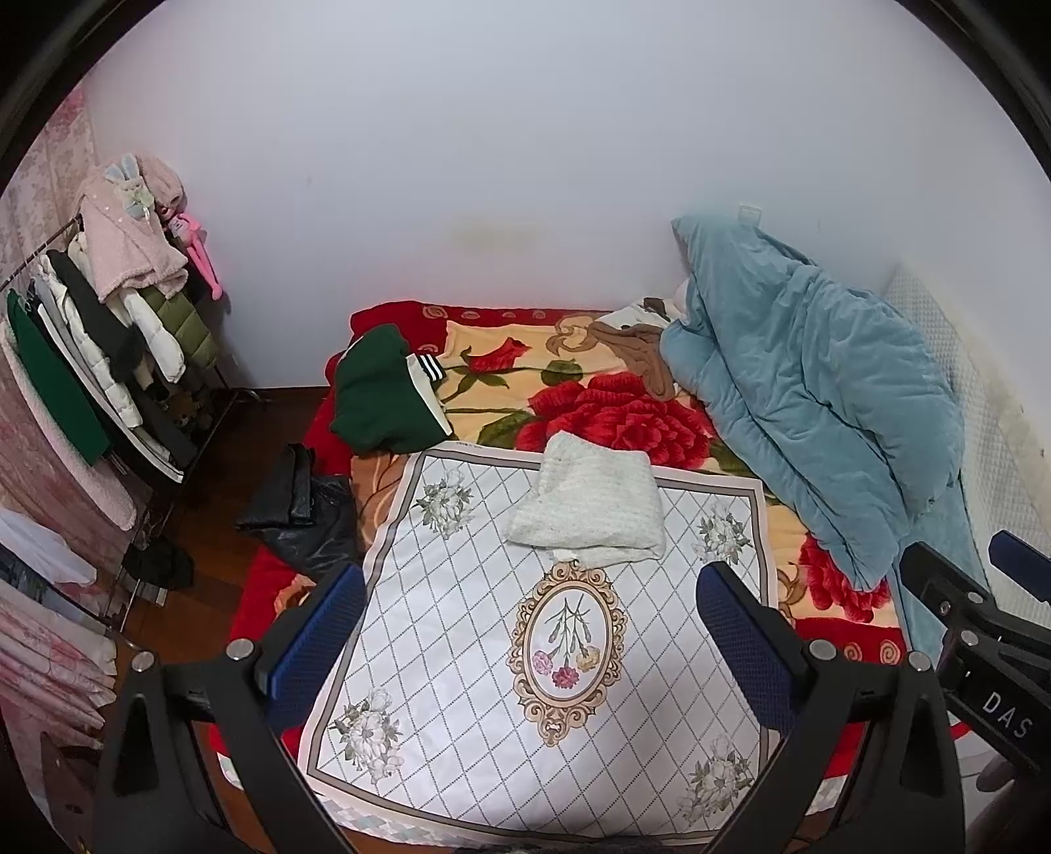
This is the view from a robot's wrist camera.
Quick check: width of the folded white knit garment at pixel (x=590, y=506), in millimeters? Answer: 260 millimeters
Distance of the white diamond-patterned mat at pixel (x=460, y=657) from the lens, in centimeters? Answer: 60.9 centimeters
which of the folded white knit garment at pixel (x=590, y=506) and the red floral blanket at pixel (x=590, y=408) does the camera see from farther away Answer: the red floral blanket
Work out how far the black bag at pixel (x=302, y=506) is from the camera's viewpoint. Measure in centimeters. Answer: 70.8 centimeters
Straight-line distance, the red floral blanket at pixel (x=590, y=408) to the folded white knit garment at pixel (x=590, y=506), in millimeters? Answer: 331 millimeters
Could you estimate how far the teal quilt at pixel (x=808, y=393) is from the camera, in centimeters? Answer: 74.0 centimeters
